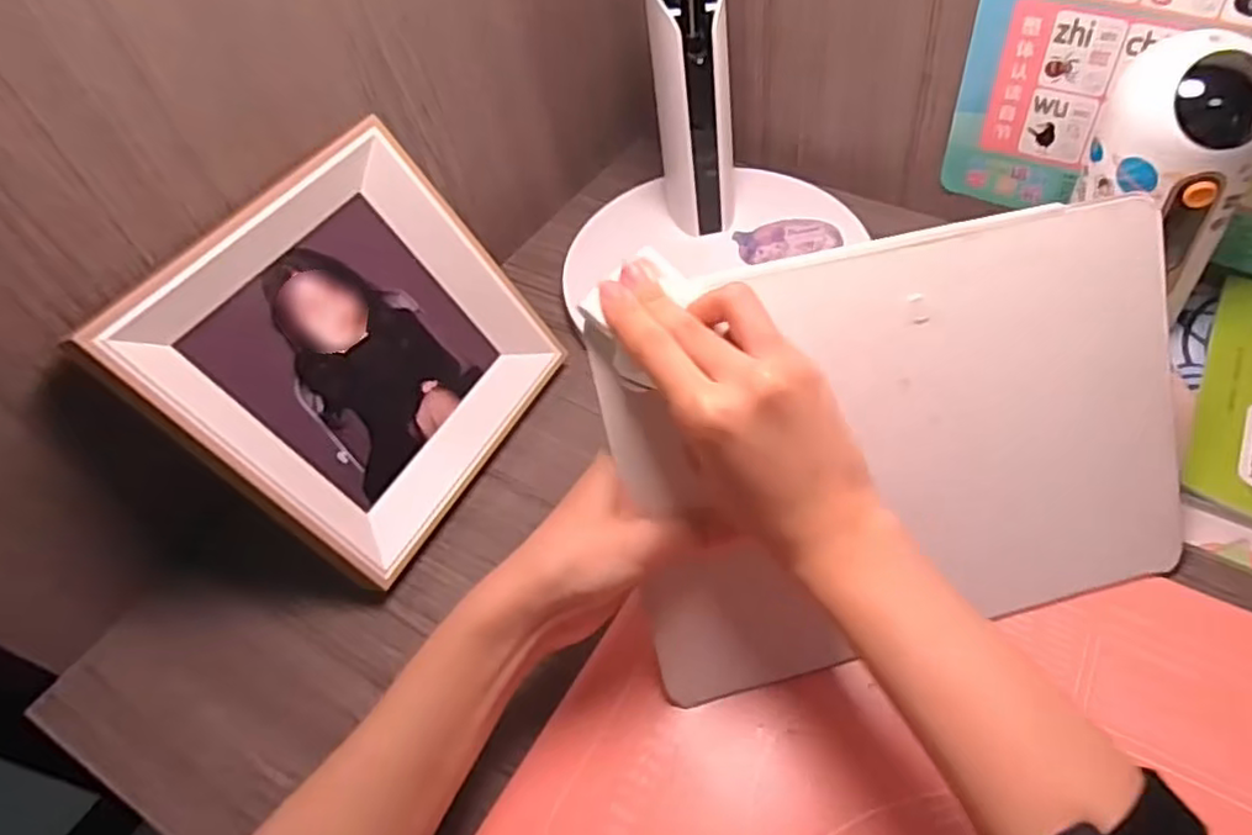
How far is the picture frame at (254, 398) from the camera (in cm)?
40.6
